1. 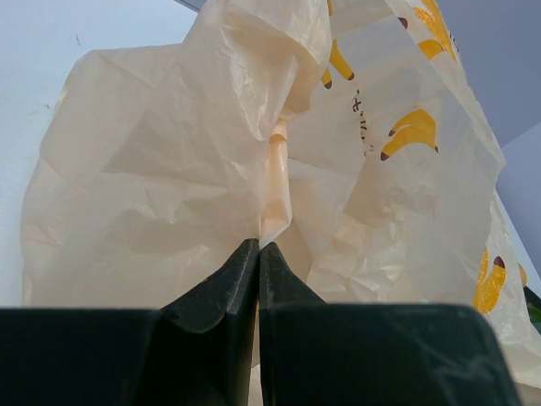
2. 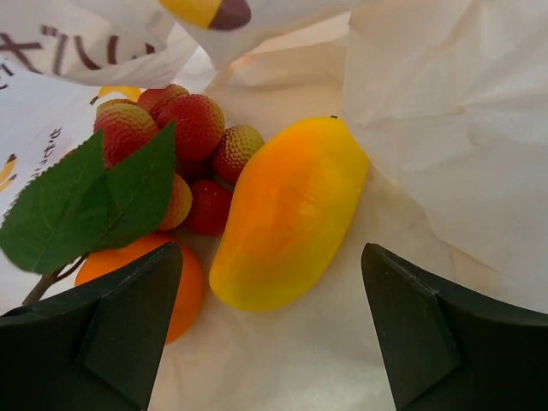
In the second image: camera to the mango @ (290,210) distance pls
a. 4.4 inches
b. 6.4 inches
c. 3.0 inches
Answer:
b.
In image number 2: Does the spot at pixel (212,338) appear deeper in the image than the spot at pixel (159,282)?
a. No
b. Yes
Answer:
b.
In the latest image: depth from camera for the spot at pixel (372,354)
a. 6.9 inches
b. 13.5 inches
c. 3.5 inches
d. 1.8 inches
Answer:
a.
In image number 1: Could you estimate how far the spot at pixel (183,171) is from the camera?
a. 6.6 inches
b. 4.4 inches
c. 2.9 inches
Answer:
a.
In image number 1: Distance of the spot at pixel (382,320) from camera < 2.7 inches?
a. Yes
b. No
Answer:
a.
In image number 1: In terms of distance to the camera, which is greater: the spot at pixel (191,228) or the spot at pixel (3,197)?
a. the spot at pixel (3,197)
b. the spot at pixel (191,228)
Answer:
a.
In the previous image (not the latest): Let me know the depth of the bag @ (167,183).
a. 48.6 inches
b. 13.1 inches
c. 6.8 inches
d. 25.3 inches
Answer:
c.
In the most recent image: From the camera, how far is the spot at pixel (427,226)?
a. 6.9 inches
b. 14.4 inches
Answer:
a.
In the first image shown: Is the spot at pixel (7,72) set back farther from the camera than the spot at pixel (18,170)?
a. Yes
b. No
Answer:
a.
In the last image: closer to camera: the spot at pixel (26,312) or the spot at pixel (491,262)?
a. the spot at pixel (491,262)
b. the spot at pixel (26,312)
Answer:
b.
